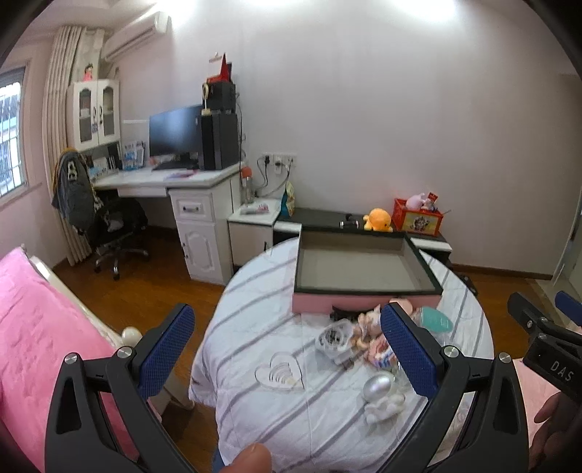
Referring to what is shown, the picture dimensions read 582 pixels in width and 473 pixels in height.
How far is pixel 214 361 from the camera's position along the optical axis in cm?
29.2

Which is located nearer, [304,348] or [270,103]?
[304,348]

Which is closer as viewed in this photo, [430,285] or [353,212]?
[430,285]

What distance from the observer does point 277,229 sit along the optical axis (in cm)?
135.6

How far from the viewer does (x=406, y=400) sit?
0.700 feet

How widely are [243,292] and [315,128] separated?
130.6 centimetres

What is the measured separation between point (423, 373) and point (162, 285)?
5.506 feet

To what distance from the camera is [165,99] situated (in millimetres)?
1431

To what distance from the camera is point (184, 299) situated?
1332 mm

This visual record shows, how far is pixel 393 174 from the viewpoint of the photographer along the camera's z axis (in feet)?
4.575

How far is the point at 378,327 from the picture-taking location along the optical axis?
313 millimetres

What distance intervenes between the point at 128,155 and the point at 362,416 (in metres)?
2.459

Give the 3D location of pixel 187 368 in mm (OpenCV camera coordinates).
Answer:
(-485, 635, 892)

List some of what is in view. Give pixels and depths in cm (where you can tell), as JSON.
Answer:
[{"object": "round desk", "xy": [254, 291], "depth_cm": 42.0}, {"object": "pink bed", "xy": [43, 327]}, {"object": "clear heart-shaped dish", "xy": [280, 373]}]

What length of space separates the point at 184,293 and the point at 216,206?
63.9 cm

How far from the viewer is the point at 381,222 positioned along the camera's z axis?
126.6 cm

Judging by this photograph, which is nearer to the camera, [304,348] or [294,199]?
[304,348]

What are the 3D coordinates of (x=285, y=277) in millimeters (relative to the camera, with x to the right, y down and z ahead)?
(-1, 79, 460)
